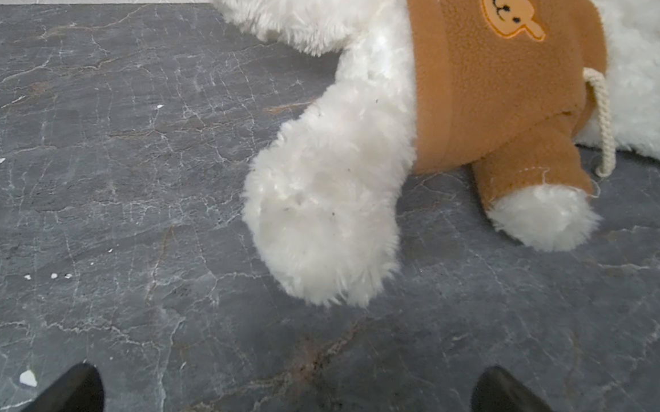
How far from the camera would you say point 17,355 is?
0.549ft

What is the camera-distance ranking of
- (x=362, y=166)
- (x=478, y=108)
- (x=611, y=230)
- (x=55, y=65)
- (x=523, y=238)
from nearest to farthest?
(x=362, y=166), (x=478, y=108), (x=523, y=238), (x=611, y=230), (x=55, y=65)

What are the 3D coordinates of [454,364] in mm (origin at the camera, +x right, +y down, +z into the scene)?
(54, 64, 183)

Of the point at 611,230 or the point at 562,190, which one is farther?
the point at 611,230

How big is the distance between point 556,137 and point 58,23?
1.351 feet

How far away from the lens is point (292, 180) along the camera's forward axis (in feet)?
0.505

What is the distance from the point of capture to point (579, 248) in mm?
223

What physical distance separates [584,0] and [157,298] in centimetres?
25.4

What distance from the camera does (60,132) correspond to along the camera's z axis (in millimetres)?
248

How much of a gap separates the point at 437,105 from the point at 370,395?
0.123m

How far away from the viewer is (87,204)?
21.6 centimetres

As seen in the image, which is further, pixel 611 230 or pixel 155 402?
pixel 611 230

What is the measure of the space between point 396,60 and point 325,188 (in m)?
0.084

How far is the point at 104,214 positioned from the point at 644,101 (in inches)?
12.04

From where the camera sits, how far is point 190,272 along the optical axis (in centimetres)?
19.7

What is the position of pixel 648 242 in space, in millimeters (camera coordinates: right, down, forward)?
(171, 17, 229)

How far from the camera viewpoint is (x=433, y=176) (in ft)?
0.802

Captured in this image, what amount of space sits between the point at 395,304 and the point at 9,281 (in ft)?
0.641

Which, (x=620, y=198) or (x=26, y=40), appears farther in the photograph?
(x=26, y=40)

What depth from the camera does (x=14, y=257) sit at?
19.3 centimetres

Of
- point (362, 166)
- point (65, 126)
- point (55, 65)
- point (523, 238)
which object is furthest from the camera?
point (55, 65)

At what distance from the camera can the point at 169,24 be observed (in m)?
0.335

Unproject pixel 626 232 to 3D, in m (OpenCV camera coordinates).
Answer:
(0.162, 0.012, 0.231)
